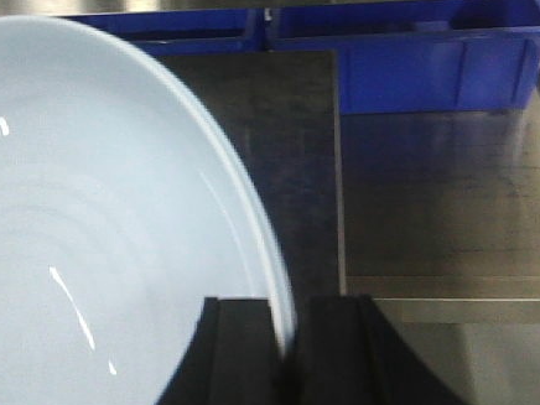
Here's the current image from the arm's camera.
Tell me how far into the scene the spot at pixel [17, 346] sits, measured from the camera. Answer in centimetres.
Roughly 16.9 centimetres
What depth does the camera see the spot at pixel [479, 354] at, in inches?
Roughly 47.7 inches
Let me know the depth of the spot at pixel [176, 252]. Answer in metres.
Roughly 0.154 metres
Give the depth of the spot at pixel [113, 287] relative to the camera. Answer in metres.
Roughly 0.162 metres
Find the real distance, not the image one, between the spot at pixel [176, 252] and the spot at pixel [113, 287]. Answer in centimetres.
Roughly 2.1 centimetres
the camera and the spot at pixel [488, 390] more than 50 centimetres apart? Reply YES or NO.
YES
